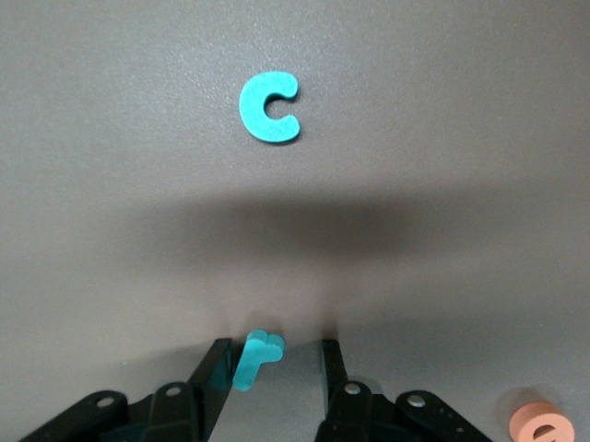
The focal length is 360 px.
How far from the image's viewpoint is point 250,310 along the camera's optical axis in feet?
0.491

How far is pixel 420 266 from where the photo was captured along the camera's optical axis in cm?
14.8

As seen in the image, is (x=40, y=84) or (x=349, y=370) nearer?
(x=40, y=84)

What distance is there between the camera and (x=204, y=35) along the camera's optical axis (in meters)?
0.128

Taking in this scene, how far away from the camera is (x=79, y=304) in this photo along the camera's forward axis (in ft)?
0.482

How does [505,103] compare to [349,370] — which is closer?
[505,103]

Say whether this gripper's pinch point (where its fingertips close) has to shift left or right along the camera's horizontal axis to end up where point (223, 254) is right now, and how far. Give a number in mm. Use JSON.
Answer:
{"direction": "left", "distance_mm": 20}

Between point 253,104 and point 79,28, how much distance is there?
68 mm

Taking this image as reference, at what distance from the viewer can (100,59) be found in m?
0.129

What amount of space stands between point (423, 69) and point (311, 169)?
0.184 feet

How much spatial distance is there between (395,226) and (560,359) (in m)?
0.100

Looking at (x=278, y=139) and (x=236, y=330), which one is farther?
(x=236, y=330)

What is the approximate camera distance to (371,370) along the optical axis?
0.157 m

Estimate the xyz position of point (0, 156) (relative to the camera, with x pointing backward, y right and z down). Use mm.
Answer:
(-135, -113, -26)

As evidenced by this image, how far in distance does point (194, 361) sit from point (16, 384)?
0.077 meters

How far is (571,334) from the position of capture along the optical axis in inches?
6.15

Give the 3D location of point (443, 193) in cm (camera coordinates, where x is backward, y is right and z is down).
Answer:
(-14.2, 5.8, -1.2)

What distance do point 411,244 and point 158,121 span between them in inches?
4.35

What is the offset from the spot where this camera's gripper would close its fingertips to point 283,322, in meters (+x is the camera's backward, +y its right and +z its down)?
(0.013, 0.004, -0.021)

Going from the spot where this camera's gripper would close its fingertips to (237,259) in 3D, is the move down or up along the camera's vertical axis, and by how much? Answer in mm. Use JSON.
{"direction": "up", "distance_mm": 48}

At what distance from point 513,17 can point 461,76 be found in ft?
0.089

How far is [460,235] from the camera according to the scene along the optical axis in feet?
0.478

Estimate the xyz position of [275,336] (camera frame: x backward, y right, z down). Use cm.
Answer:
(-15.1, -1.0, 4.7)

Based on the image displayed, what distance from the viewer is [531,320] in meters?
0.154

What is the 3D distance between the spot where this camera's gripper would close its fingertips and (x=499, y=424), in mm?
109
